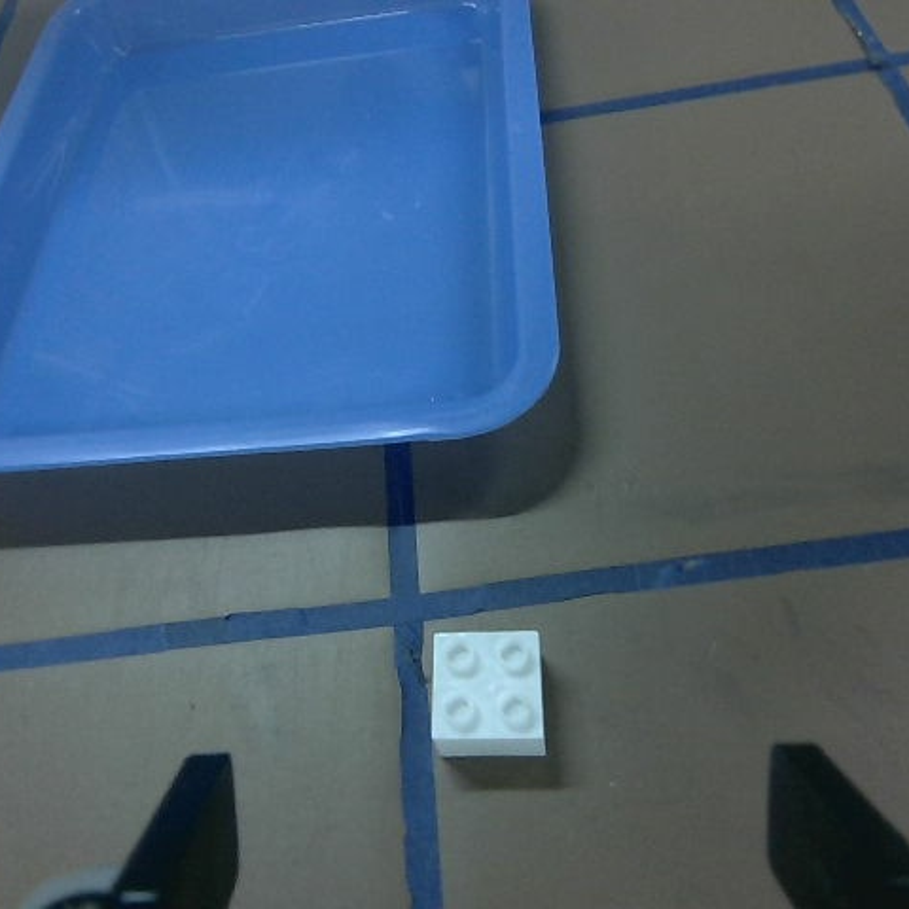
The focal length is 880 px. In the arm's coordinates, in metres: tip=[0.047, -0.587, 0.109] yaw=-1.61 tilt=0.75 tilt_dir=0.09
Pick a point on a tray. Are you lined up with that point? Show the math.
Tray: at (252, 228)
Going straight down, the gripper lands at: (525, 880)
Gap right in the picture ~ -0.103 m
Gap up in the picture ~ 0.282 m
Picture right, in the arm's axes = (cos(yaw), sin(yaw)) = (cos(-1.61), sin(-1.61)) = (-0.039, -0.999)
Picture up, in the arm's axes = (-sin(yaw), cos(yaw)) = (0.999, -0.039)
Move = gap right * picture right + gap up * picture up = -0.103 * (-0.039, -0.999) + 0.282 * (0.999, -0.039) = (0.286, 0.092) m
Target = tip + move = (0.047, -0.587) + (0.286, 0.092) = (0.333, -0.495) m
Length of the move = sqrt(0.286**2 + 0.092**2) = 0.300 m
Lined up (within 0.02 m)? 0.300 >= 0.02, so no
